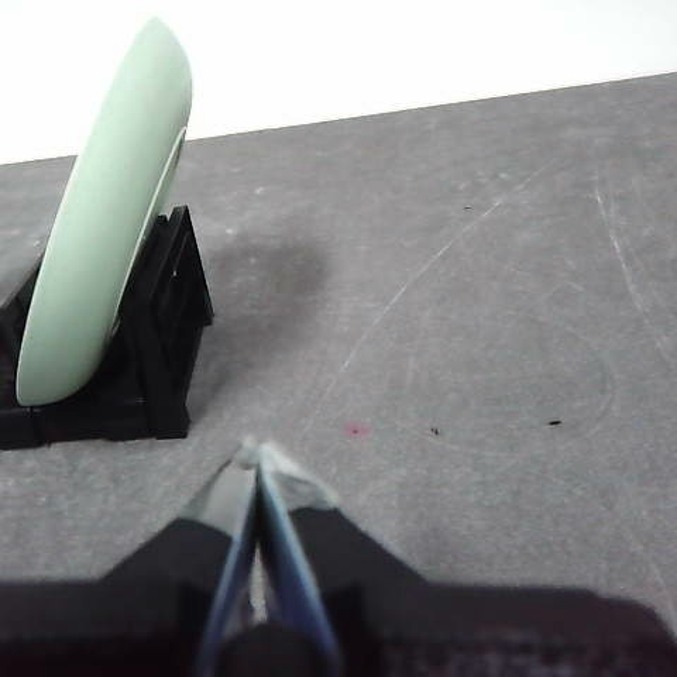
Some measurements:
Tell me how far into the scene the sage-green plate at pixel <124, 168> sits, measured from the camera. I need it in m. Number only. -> 0.241
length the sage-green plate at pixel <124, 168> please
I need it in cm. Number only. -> 17.3
